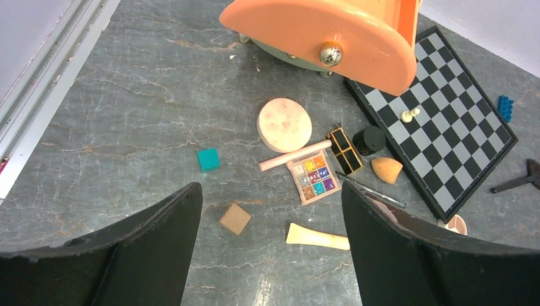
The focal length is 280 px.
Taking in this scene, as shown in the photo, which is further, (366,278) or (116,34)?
(116,34)

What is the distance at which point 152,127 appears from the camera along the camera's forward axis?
38.0 centimetres

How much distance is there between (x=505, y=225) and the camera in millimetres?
545

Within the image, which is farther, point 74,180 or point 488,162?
point 488,162

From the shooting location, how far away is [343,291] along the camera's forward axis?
1.320ft

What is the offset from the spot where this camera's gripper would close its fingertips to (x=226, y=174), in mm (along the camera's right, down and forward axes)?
(-67, 12, 245)

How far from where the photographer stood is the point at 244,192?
0.40 meters

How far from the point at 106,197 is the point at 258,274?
21.8 cm

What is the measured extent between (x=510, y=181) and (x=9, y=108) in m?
0.87

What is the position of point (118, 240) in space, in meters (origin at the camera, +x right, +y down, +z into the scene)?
(-0.042, 0.023, 0.073)

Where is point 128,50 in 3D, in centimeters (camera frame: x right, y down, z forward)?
(-21.2, -15.1, 39.9)

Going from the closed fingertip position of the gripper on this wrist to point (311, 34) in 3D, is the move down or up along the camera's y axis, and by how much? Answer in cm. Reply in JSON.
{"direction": "up", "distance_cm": 12.9}

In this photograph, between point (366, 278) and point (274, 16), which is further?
point (274, 16)

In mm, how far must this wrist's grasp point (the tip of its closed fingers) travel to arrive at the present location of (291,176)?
278

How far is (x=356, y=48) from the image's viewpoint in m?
0.26

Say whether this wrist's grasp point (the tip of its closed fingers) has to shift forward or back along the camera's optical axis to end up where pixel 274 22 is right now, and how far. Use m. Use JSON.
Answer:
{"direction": "forward", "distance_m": 0.101}

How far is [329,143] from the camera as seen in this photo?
1.475 feet

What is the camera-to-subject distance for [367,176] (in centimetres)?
47.0

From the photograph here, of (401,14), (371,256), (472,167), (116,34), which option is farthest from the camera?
(472,167)

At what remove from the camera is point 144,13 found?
422 mm

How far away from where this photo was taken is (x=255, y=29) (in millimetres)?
266

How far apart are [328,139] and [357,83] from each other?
125 millimetres

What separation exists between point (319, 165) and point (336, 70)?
182mm

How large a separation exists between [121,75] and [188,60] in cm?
9.7

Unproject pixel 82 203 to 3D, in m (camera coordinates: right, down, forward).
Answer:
(-0.232, 0.059, 0.329)

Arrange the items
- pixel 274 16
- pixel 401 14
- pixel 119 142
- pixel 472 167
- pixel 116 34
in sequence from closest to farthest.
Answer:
pixel 274 16
pixel 401 14
pixel 119 142
pixel 116 34
pixel 472 167

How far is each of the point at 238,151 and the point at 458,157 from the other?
1.392 feet
